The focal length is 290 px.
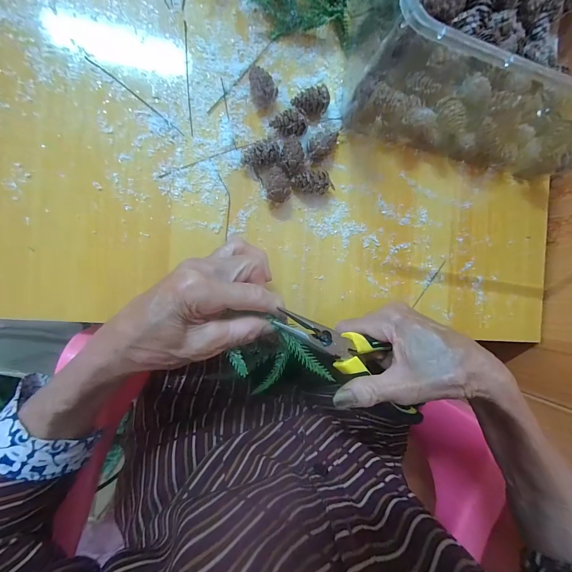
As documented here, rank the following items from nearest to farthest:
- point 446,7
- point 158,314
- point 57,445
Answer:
point 158,314, point 57,445, point 446,7

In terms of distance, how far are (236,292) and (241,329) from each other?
29 millimetres

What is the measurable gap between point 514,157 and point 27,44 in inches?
18.34

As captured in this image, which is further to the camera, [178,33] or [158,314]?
[178,33]

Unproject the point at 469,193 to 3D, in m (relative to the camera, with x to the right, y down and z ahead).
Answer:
(0.207, -0.104, 0.332)

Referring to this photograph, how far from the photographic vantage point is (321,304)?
296 mm

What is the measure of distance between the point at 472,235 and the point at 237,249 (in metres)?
0.27

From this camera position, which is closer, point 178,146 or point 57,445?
point 57,445

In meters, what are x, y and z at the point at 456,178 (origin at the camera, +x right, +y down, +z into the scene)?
(0.189, -0.119, 0.327)

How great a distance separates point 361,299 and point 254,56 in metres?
0.26

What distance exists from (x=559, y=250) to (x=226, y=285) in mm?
394

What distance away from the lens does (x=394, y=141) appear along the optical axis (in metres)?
0.31

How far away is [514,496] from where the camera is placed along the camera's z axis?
261 millimetres

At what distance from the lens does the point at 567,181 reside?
1.138ft

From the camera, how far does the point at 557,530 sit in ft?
0.76

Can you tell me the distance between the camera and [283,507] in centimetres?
20.2

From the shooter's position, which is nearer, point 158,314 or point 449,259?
point 158,314

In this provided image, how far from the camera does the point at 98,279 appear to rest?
0.26 metres

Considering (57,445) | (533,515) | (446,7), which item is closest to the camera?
(57,445)

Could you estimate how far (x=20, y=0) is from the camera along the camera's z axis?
0.24 metres

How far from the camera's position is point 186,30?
0.27m

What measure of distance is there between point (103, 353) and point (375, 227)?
0.26 m

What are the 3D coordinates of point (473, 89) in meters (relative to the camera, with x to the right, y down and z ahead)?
(0.181, -0.190, 0.284)
